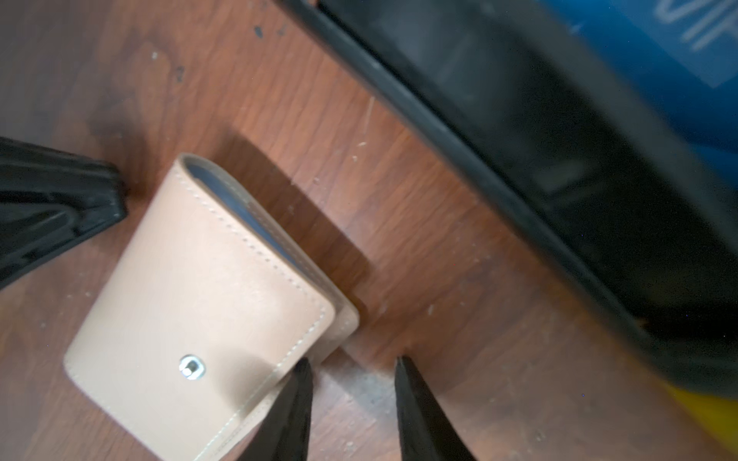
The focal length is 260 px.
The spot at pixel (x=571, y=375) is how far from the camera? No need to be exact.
The z-distance from the camera to the spot at pixel (x=571, y=375) is 9 cm.

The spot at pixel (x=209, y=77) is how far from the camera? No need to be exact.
The z-distance from the camera to the spot at pixel (x=209, y=77) is 9 cm.

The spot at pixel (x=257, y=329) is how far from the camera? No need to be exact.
The z-distance from the camera to the spot at pixel (x=257, y=329) is 8 cm.

